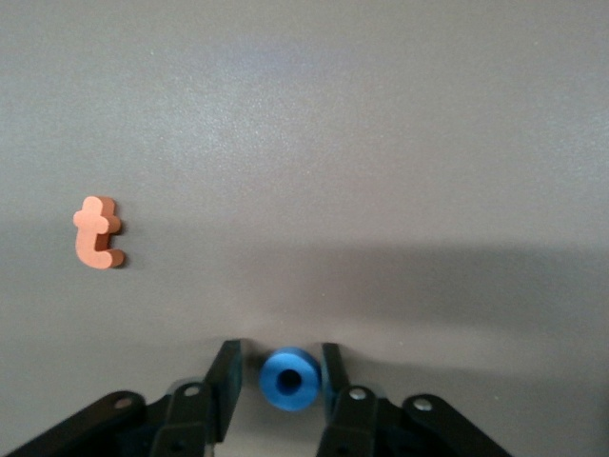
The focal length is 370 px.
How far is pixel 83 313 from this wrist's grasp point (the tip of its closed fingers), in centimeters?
9.5

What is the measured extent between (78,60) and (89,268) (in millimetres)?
92

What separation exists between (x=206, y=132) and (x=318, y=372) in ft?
0.361

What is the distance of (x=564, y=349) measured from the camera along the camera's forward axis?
0.144m

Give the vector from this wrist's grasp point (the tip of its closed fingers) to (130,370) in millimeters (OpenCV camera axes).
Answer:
(-70, 5, 4)

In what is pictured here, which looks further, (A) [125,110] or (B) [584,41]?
(A) [125,110]

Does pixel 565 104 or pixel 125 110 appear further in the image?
pixel 125 110

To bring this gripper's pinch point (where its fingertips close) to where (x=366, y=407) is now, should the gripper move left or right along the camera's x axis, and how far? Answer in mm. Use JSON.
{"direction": "right", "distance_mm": 29}

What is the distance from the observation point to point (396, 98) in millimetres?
145

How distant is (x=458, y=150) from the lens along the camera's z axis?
143mm

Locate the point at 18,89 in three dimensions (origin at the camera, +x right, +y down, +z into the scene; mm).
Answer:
(-129, -63, 163)

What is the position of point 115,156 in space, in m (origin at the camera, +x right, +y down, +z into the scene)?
(-0.084, -0.032, 0.160)

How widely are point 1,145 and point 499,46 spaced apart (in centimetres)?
21.6

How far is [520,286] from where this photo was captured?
14.4cm

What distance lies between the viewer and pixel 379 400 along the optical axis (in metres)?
0.121

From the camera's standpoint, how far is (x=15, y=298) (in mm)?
172

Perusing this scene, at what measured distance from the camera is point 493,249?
14.4 centimetres

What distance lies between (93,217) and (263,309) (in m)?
0.082

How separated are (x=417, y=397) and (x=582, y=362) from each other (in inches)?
3.20

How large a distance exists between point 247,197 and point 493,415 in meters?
0.135

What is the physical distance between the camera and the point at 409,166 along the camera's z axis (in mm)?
146

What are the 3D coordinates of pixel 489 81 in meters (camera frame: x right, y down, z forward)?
(0.070, -0.057, 0.140)

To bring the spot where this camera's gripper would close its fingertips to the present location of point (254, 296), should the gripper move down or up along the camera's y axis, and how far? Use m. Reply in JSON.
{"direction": "up", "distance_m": 0.031}

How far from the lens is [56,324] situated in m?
0.170
